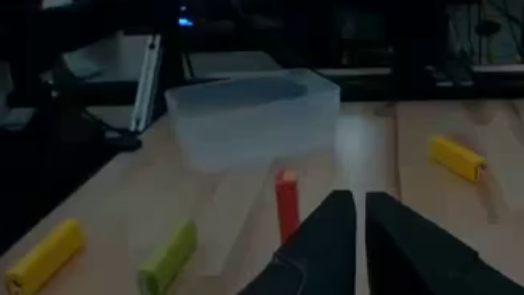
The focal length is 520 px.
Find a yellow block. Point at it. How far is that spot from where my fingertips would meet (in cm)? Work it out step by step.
Where the fingertips would meet: pixel (362, 212), depth ≈ 10.9 cm
Yellow block: pixel (48, 255), depth ≈ 39.9 cm
Ahead = object depth − fingertip depth = 39.9 − 10.9 = 29.0 cm
Right of the fingertips ≈ -21.4 cm
Down from the fingertips ≈ 8.4 cm
Total distance = √(ahead² + right² + down²) = √(29.0² + (-21.4)² + 8.4²) = 37.0 cm
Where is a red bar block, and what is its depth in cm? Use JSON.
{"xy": [287, 202], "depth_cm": 36.5}
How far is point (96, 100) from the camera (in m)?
0.832
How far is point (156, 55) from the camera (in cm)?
74.5
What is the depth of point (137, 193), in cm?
52.7
